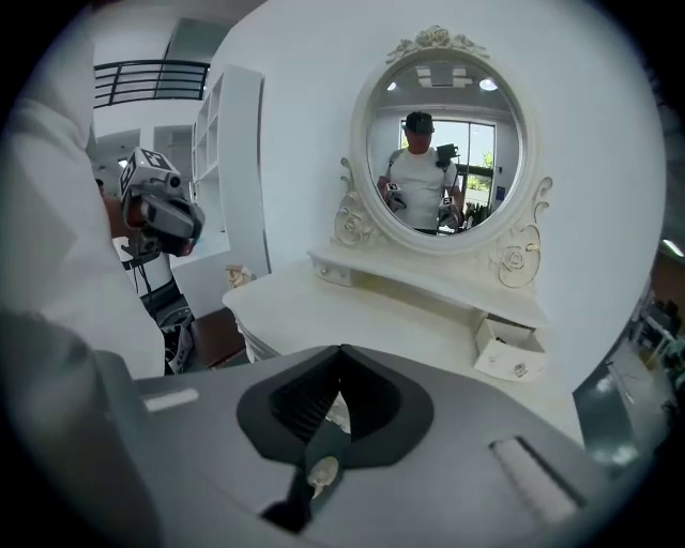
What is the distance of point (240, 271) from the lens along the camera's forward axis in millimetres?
828

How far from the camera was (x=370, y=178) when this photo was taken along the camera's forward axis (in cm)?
48.5

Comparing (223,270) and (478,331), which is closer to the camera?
(478,331)

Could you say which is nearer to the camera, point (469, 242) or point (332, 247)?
point (469, 242)

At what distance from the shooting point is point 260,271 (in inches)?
42.61

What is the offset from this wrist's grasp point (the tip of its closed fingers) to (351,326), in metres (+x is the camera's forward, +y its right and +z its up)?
(0.269, 0.027, -0.080)

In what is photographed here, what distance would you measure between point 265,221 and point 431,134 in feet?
3.304

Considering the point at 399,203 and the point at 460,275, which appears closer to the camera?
the point at 460,275

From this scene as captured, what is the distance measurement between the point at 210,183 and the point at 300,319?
4.892ft

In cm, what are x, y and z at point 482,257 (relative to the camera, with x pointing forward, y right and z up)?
(37.0, 38.9, 3.9)

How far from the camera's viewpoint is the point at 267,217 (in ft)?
3.181

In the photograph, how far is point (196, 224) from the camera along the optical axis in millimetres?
155

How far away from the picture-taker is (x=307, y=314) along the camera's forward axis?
40.8 centimetres

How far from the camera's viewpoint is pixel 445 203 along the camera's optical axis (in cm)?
41.4

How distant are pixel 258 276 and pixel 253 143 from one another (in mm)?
874

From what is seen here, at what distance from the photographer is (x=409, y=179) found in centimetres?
44.1

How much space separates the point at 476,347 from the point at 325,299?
1.381ft

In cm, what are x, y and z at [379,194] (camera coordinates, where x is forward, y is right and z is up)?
(50.0, 12.0, 25.7)

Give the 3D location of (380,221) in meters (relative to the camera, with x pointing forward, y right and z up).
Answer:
(0.502, 0.120, 0.163)

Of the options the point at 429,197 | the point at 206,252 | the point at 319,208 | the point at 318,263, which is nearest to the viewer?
the point at 429,197

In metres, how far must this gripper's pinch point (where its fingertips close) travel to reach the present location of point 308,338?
0.256

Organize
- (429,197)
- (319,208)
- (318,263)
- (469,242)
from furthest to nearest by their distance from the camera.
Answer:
(319,208) → (318,263) → (429,197) → (469,242)

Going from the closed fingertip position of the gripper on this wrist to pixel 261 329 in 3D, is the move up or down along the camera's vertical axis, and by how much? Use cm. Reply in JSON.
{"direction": "down", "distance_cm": 8.3}

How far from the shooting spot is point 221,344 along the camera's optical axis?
0.672 metres

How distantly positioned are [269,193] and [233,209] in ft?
0.762

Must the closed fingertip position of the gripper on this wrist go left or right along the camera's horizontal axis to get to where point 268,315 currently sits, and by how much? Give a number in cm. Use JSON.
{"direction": "left", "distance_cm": 18.9}

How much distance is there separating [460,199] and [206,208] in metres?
1.713
